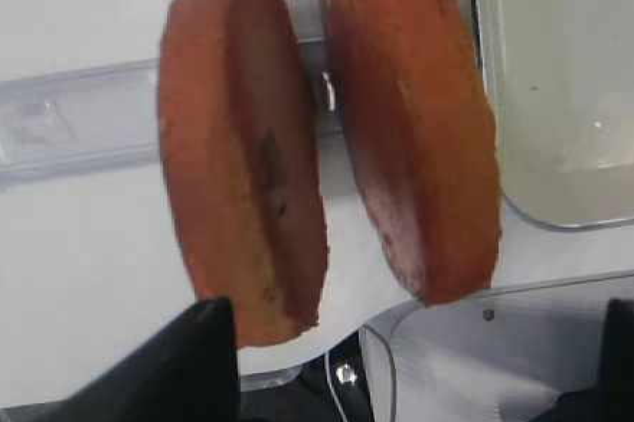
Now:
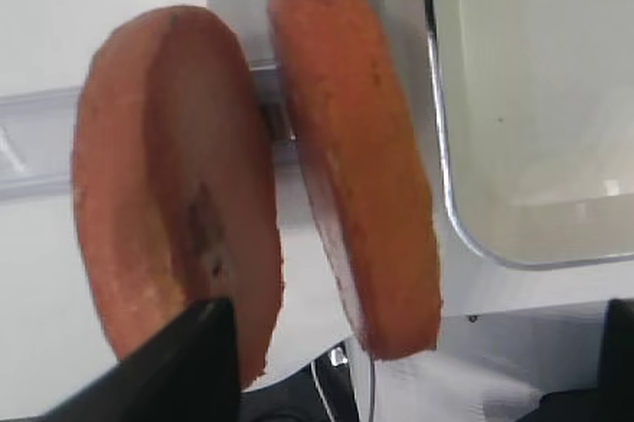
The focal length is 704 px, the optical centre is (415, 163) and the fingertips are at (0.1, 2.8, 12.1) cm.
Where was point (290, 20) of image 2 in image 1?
out of view
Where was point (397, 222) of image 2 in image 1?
[464, 146]
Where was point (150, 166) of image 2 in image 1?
[231, 99]
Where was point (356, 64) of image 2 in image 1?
[422, 0]
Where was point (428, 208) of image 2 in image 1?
[492, 134]
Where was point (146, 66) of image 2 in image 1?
[224, 10]
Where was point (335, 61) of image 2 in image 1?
out of view
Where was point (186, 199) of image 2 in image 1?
[258, 138]
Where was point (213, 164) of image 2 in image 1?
[275, 115]
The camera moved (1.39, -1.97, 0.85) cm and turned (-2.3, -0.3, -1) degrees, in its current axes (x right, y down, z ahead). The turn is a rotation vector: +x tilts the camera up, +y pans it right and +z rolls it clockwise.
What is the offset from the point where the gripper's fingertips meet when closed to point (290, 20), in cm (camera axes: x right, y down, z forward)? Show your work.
Same point in image 1: out of view, so can't triangulate
Depth by eye ≈ 14.2 cm
Right of the camera = (x - centre x) × depth / focal length = (290 - 415) × 14.2 / 704 = -2.5 cm
Down from the camera = (y - centre y) × depth / focal length = (20 - 163) × 14.2 / 704 = -2.9 cm
From the fingertips = (right, down, depth) - fingertips = (-2.5, -2.9, 14.2) - (0.1, 2.8, 12.1) = (-2.6, -5.7, 2.1) cm
Between the fingers? no
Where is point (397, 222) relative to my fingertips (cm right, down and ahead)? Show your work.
Same point in image 1: (464, 146)
Lens distortion: small
Corrected for the turn = (464, 146) rotated by (2.3, 0.3, 1) degrees = (468, 119)
Disparity in y = 119 - 222 = -103 px
Pixels from centre = 119 - 163 = -44 px
Depth = (focal length × move down - pixels from centre × move ahead) / disparity = (704 × (-1.97) - (-44) × 0.85) / (-103) = (-1386.88 - (-37.4)) / (-103) = -1349.48 / (-103) = 13.1 cm
Right of the camera = (x - centre x) × depth / focal length = (397 - 415) × 13.1 / 704 = -0.3 cm
Down from the camera = (y - centre y) × depth / focal length = (222 - 163) × 13.1 / 704 = 1.1 cm
From the fingertips = (right, down, depth) - fingertips = (-0.3, 1.1, 13.1) - (0.1, 2.8, 12.1) = (-0.4, -1.7, 1.0) cm
Between the fingers? no
